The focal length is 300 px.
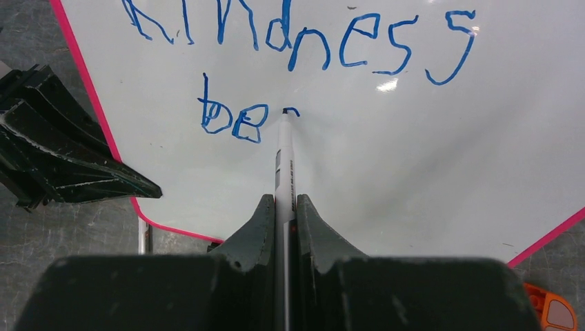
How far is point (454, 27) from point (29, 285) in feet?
1.499

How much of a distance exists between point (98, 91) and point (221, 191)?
0.115m

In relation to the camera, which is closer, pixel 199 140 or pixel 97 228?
pixel 199 140

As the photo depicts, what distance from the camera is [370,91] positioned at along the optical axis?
165mm

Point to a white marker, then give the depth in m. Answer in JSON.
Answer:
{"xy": [284, 162], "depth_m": 0.149}

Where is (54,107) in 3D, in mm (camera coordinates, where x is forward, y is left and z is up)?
(219, 175, 44)

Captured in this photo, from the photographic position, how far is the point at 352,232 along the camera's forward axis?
260 mm

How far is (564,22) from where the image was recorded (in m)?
0.128

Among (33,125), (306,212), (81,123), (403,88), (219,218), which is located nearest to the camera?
(306,212)

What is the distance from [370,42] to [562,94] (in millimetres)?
101

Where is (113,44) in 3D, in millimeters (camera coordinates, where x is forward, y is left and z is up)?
(175, 105, 72)

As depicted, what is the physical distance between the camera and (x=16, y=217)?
1.083 ft

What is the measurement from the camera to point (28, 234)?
1.081 feet

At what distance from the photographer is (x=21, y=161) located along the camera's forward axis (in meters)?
0.213

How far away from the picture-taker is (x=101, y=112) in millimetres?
215

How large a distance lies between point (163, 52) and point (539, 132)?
0.219m

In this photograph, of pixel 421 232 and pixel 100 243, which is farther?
pixel 100 243

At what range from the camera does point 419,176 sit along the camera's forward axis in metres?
0.202
